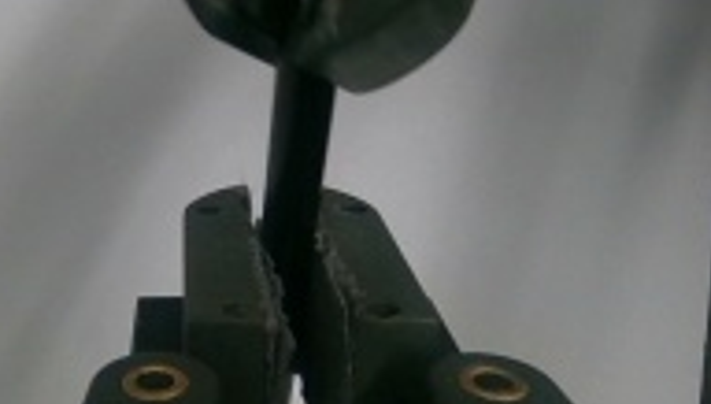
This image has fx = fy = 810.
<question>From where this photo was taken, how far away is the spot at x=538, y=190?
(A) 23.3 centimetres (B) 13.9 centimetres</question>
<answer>(A) 23.3 centimetres</answer>
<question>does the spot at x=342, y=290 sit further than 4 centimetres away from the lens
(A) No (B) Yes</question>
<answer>(B) Yes</answer>
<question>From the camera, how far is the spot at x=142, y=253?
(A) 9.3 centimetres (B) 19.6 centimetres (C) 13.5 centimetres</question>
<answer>(B) 19.6 centimetres</answer>
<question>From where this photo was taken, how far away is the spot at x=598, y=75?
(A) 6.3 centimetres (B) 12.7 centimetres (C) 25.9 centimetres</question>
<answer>(C) 25.9 centimetres</answer>
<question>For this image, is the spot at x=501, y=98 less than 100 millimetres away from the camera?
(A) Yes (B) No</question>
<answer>(B) No</answer>
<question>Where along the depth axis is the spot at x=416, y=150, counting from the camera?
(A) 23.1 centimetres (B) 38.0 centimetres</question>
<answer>(A) 23.1 centimetres</answer>
